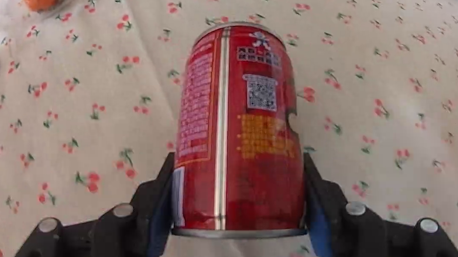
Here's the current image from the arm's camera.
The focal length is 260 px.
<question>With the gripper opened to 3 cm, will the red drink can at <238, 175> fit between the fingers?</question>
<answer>No</answer>
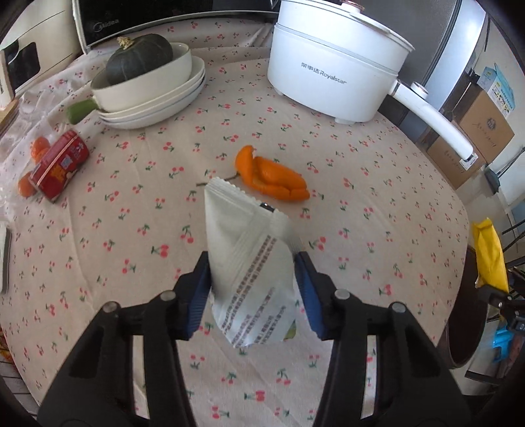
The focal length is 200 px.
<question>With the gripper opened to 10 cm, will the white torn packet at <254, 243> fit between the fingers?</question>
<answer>Yes</answer>
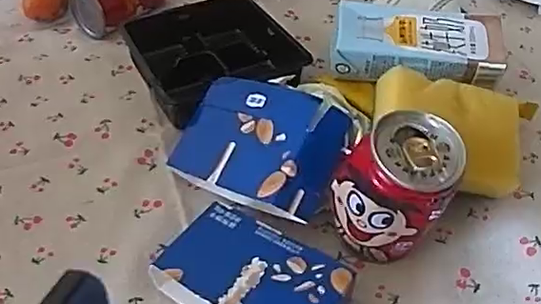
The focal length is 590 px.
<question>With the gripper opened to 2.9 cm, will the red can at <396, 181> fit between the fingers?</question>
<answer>No</answer>
